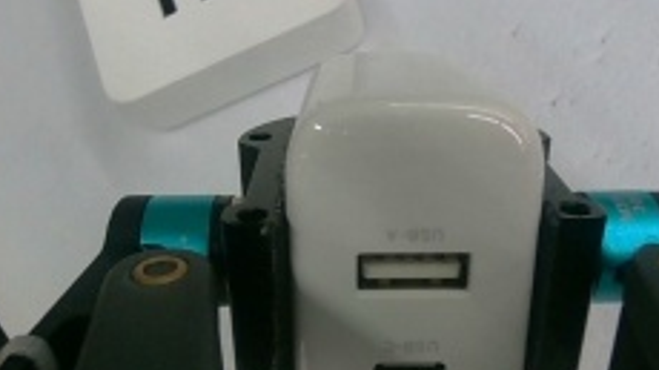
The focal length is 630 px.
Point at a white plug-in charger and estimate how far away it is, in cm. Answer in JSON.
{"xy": [416, 153], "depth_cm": 8.1}
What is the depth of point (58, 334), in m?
0.07
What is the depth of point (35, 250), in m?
0.23
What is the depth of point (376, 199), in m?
0.08
